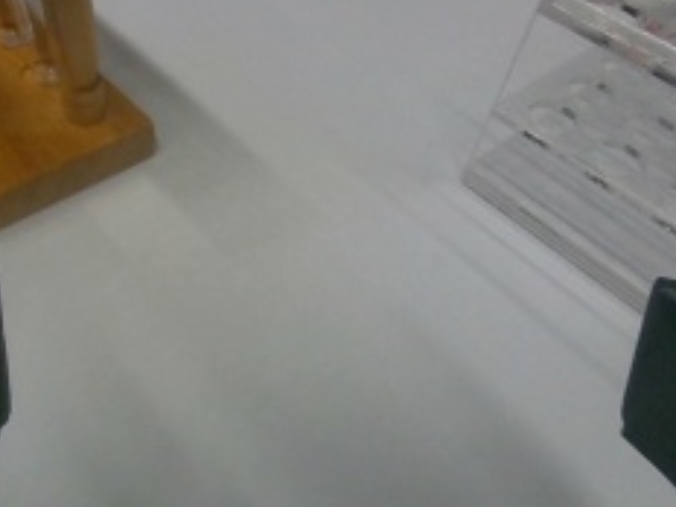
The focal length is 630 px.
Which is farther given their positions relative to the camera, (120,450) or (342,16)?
(342,16)

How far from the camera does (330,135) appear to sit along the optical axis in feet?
0.814

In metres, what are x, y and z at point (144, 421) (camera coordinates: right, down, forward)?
(-0.051, 0.044, 0.161)

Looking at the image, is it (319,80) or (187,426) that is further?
(319,80)

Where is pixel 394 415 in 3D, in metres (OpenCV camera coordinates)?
(0.015, 0.045, 0.177)

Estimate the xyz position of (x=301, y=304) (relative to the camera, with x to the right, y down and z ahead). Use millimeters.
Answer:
(-12, 16, 195)

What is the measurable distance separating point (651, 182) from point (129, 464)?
16.8 cm

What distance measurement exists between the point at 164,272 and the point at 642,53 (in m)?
0.147

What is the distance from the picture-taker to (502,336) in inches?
7.93

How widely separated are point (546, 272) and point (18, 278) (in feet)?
0.559

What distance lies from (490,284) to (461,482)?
70 millimetres

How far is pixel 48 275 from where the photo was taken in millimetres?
184

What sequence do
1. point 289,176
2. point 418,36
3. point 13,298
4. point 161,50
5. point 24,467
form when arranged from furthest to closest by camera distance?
point 418,36
point 161,50
point 289,176
point 13,298
point 24,467

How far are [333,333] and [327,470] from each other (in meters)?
0.042

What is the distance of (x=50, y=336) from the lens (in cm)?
17.1

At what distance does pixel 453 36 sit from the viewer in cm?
30.8

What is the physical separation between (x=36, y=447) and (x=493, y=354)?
0.132 m

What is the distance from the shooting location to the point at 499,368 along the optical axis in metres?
0.193

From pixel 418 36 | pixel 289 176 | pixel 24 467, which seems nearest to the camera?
pixel 24 467

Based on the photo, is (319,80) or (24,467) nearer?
(24,467)

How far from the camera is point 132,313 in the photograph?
0.594 ft

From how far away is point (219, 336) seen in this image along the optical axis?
18.2 centimetres

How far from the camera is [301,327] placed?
7.46 inches
